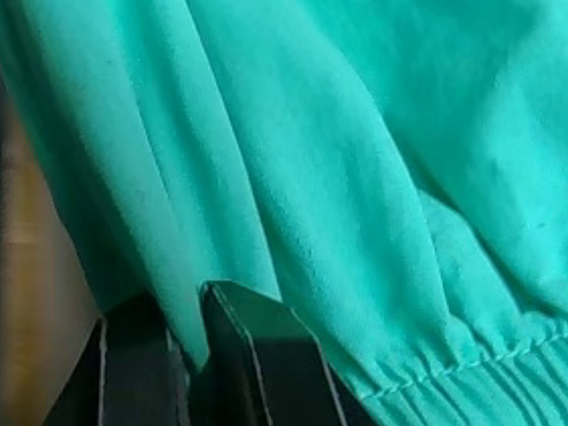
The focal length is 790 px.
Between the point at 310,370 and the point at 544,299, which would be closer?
the point at 310,370

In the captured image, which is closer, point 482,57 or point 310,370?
point 310,370

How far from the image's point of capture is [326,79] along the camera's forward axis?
122 mm

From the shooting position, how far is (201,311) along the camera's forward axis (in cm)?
8.1

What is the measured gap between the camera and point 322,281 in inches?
4.42

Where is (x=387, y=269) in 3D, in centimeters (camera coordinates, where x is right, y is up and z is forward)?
(1.4, -0.8, 11.6)

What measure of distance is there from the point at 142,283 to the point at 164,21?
45 millimetres

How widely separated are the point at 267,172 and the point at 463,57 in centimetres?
3.9

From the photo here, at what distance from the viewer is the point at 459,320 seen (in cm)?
11.7

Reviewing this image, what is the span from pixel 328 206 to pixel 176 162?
23 mm

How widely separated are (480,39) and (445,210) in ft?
0.09

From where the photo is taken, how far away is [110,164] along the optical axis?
0.08m

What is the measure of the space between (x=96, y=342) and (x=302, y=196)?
0.05 meters

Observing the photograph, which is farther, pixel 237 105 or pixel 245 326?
pixel 237 105

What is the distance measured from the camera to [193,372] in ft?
0.25

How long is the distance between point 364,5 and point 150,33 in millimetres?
41

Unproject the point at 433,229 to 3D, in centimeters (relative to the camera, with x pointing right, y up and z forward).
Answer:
(2.2, -0.3, 12.4)

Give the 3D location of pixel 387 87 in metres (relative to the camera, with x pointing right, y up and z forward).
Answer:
(0.016, 0.020, 0.133)

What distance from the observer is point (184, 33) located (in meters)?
0.11

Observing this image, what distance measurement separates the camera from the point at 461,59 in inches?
5.15

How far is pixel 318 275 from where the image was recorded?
0.369 ft
